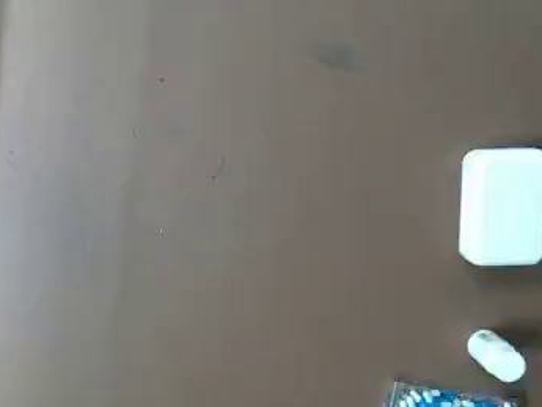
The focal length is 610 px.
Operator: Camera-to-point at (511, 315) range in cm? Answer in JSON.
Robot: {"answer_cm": 62.5}
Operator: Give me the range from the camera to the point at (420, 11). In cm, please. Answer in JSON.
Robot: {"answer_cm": 57.3}
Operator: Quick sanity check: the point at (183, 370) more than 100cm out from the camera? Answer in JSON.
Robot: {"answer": false}
